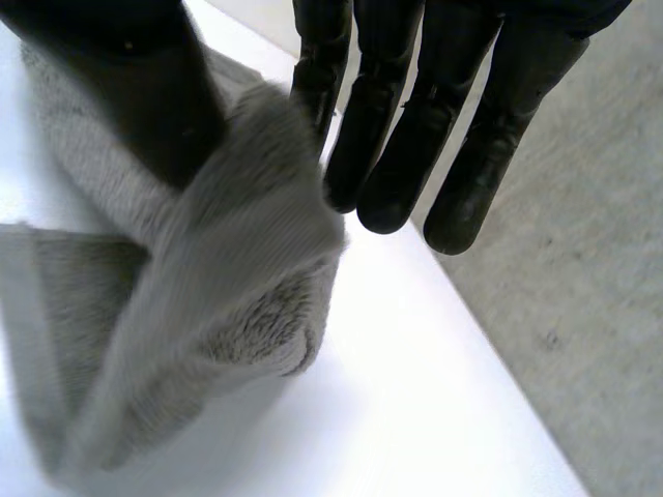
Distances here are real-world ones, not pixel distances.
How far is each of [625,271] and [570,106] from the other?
0.240 m

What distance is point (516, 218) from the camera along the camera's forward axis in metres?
0.597

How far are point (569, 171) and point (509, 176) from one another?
8.1 cm

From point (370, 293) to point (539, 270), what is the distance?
0.257 metres

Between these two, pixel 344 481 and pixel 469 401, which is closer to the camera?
pixel 344 481

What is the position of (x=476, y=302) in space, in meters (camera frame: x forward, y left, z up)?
(0.622, -0.226, -0.088)

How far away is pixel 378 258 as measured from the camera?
0.554 metres

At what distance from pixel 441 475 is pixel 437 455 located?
1.8 cm

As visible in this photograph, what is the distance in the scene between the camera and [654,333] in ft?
1.558

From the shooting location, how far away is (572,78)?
570mm

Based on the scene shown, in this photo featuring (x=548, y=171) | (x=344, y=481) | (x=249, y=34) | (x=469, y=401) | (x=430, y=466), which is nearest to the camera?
(x=344, y=481)

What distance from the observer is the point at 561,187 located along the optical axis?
56.1 cm

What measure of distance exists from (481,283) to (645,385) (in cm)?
22.9

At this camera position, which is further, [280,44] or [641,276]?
[280,44]

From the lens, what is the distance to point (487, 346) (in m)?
0.579

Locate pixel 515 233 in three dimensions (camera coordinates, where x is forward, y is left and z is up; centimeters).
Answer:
(59.6, -27.5, 1.7)

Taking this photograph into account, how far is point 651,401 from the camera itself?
1.540 feet

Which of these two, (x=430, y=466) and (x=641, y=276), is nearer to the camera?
(x=430, y=466)

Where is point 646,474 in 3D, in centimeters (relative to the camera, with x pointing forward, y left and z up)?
(46.5, -36.6, -26.4)

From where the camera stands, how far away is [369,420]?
0.360 meters

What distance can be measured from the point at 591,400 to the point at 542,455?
3.69 inches

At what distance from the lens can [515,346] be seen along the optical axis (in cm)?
57.6

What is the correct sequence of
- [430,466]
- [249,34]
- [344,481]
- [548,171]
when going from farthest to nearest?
[249,34], [548,171], [430,466], [344,481]
